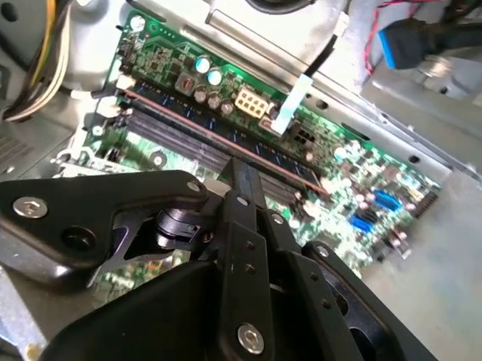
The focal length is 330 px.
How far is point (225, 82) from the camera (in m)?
0.203
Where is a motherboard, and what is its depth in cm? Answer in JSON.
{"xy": [187, 111], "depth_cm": 19.1}
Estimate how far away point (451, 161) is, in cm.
13.7
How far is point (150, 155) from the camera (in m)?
0.229
